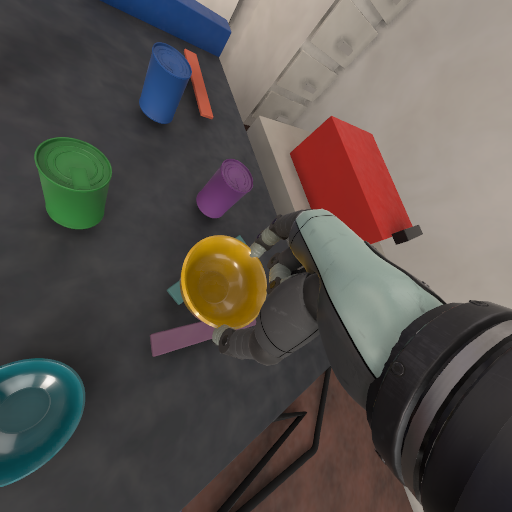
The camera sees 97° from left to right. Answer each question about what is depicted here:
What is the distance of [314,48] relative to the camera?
1558mm

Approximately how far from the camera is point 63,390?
0.819 feet

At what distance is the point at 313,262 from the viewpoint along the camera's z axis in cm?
10.4

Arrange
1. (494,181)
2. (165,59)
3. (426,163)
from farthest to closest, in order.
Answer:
(426,163), (494,181), (165,59)

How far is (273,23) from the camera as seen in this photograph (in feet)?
5.338

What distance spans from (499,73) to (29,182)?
2034 millimetres

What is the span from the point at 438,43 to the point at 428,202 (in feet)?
3.057

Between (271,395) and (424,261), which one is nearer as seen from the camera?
(271,395)

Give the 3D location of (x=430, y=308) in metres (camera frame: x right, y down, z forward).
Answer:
(0.055, 0.017, 0.070)

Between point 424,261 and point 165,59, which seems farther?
point 424,261

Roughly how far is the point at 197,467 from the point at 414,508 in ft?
9.617

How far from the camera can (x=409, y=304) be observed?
7.0 centimetres

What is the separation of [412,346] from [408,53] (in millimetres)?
2151

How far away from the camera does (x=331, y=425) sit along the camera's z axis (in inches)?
67.51

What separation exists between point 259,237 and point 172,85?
336mm

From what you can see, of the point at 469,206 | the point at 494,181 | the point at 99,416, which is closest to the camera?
the point at 99,416

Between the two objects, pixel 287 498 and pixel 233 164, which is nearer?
pixel 233 164

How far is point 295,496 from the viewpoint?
1.377 metres

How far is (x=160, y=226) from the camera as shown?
38.6 centimetres

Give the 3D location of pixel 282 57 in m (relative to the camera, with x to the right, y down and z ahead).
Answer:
(0.192, -1.439, 1.623)

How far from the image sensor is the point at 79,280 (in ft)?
0.977

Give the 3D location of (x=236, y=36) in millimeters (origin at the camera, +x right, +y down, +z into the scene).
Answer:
(-166, -1870, 1907)

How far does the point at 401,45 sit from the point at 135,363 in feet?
7.298
